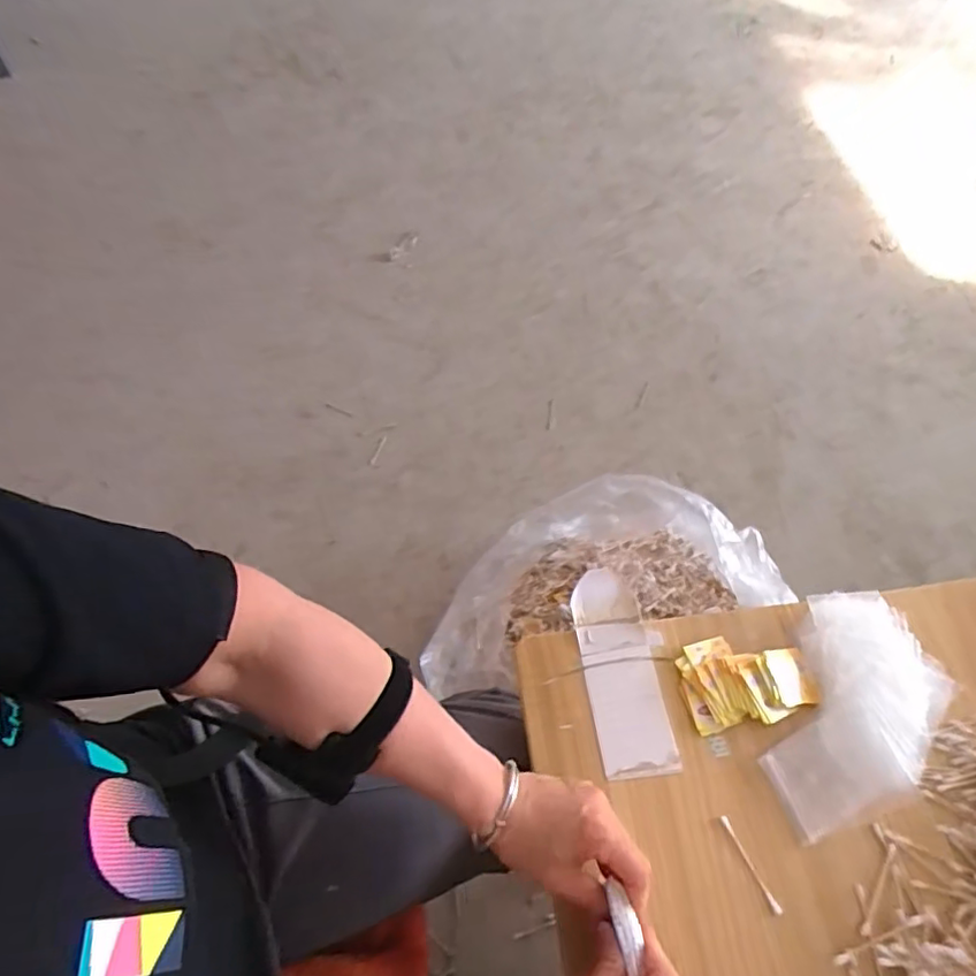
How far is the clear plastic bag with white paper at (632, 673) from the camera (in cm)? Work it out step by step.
Opposite edges: (602, 568), (644, 777)
Real size ~ 18.2 cm
Size in pixels = sqrt((644 - 602)**2 + (777 - 568)**2) = 213 px
Focal length ~ 640 px
Depth = focal length * real size / size in pixels = 640 * 18.2 / 213 = 54.7 cm
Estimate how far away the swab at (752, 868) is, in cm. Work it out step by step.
Opposite edges: (721, 815), (780, 916)
Real size ~ 8.5 cm
Size in pixels = sqrt((780 - 721)**2 + (916 - 815)**2) = 117 px
Depth = focal length * real size / size in pixels = 640 * 8.5 / 117 = 46.5 cm
